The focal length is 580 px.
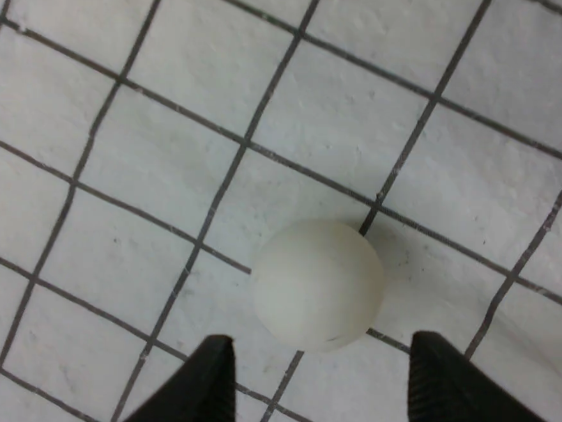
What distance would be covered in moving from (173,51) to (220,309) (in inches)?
3.63

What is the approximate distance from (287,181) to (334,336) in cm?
5.9

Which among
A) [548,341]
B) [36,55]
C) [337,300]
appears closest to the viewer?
[337,300]

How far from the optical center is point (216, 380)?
0.098 metres

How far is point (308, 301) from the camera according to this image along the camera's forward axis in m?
0.169

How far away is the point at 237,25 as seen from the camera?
7.97 inches

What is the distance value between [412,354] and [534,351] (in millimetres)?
98

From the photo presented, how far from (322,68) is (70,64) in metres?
0.091

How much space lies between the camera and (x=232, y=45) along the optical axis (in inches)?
7.99

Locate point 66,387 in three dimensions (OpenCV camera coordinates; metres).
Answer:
(-0.080, 0.066, 0.219)

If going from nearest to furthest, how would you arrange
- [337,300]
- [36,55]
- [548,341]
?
1. [337,300]
2. [548,341]
3. [36,55]

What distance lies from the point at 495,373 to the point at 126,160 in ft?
0.484

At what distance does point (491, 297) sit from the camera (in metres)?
0.191

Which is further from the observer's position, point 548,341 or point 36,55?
point 36,55

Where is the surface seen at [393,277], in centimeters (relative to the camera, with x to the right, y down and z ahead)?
(3.9, 2.3, 19.6)

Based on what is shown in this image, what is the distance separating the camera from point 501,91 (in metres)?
0.188

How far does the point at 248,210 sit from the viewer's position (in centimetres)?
20.4

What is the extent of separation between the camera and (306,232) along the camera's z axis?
179 millimetres

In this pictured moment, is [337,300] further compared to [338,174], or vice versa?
[338,174]

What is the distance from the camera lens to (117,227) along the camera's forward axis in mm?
212

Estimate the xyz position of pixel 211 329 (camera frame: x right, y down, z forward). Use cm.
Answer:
(-2.5, 4.3, 20.8)

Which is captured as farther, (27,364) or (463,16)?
(27,364)

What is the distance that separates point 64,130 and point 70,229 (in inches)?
1.41
